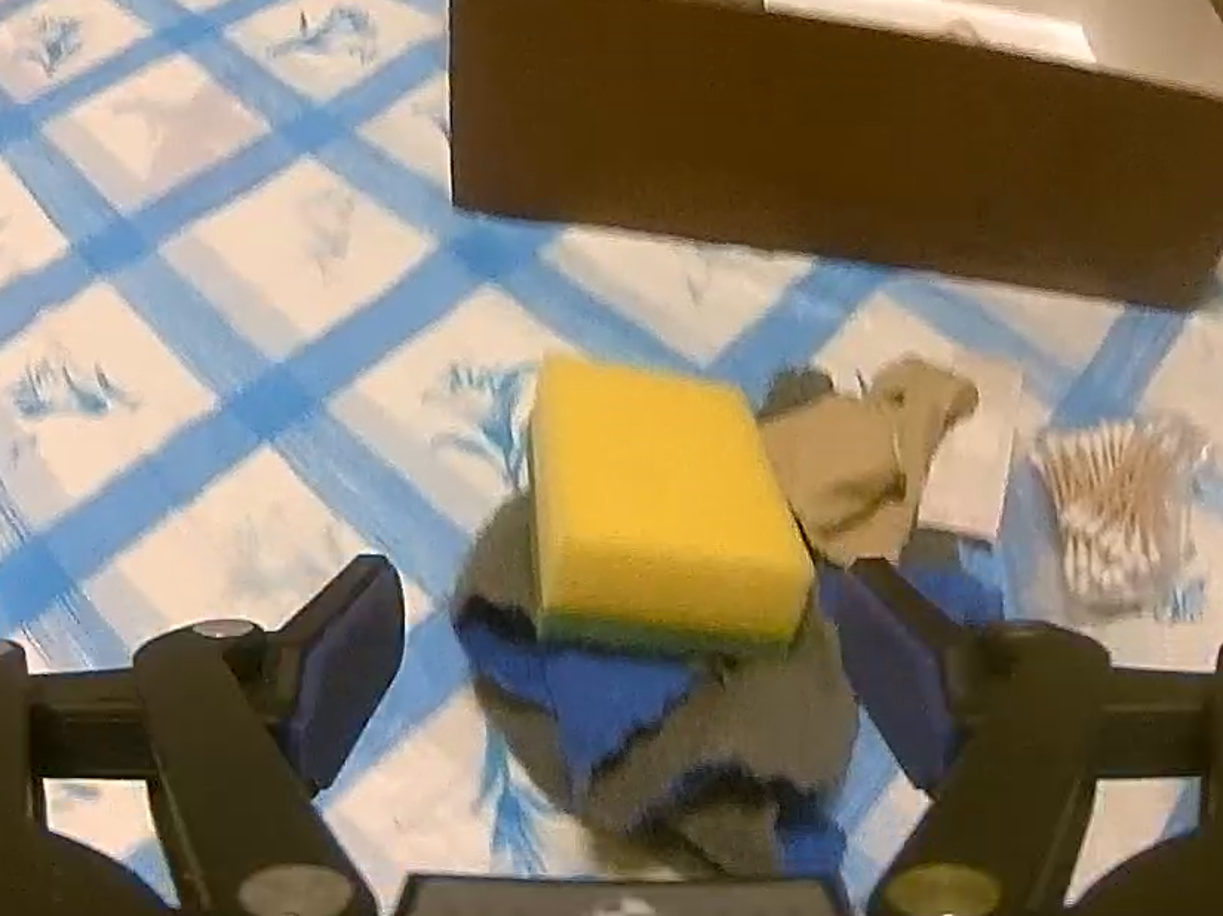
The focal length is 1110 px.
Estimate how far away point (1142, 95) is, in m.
0.385
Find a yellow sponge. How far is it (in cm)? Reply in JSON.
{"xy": [667, 541], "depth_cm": 28.1}
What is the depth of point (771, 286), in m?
0.454
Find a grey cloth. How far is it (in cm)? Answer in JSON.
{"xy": [758, 728], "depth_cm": 26.4}
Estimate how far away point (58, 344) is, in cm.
39.8
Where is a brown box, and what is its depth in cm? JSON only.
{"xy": [816, 119], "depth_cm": 41.3}
